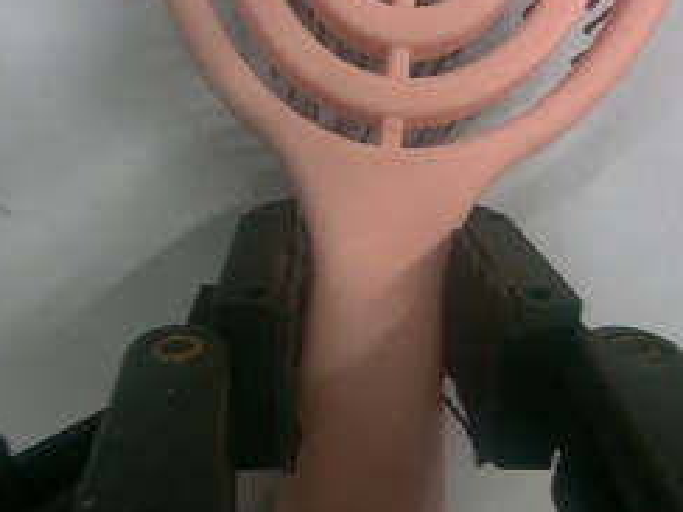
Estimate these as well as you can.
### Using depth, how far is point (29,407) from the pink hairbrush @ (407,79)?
8.6 cm

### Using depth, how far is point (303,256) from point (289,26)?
2.9 cm

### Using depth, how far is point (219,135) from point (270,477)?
6.2 cm

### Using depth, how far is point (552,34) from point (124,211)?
7.7 cm

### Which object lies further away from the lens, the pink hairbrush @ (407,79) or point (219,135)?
point (219,135)

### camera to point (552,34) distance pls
7.7 cm

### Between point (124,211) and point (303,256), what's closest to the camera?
point (303,256)

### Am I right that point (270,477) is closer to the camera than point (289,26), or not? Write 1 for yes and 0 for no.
0

